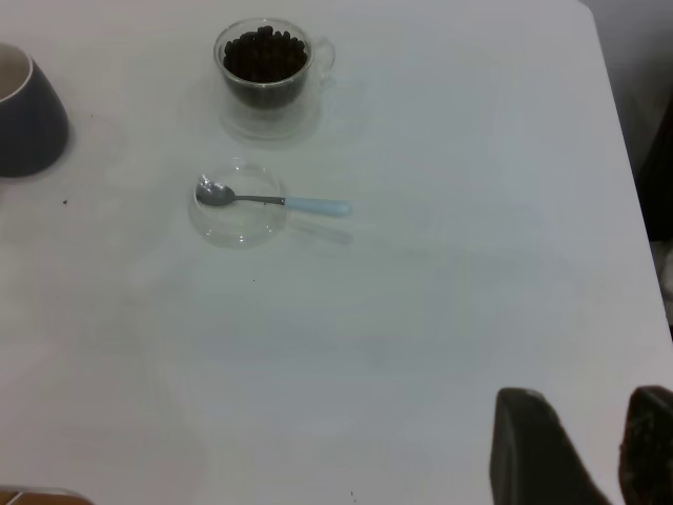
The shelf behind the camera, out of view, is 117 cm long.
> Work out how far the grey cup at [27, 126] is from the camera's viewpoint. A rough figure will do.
53 cm
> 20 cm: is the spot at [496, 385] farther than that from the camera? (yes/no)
yes
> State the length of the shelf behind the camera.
The shelf behind the camera is 117 cm long.
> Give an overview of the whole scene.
A mostly empty white table holds a clear glass cup of dark bean-like pieces, with a spoon and a clear round dish near it. A dark cup is partly visible at the left edge, and a brown object peeks in at the bottom left corner. Black gripper fingers show at the bottom right.
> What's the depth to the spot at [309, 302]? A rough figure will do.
51 cm
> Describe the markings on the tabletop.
A few tiny dark specks
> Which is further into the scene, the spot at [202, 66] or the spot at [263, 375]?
the spot at [202, 66]
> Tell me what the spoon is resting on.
The spoon is resting on a small, round, clear dish.
